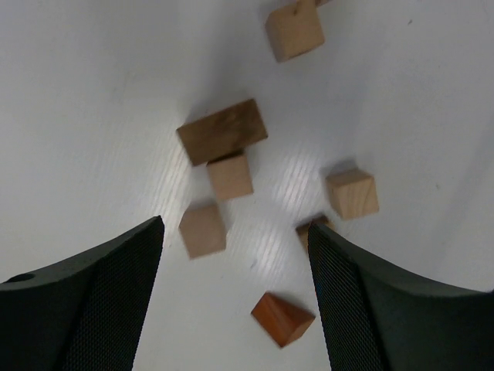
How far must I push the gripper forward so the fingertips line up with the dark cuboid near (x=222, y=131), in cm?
8.4 cm

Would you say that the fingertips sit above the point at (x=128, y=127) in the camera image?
No

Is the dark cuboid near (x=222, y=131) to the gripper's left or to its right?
Left

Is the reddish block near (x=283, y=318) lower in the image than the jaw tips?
Yes

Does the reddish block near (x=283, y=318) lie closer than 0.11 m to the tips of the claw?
No

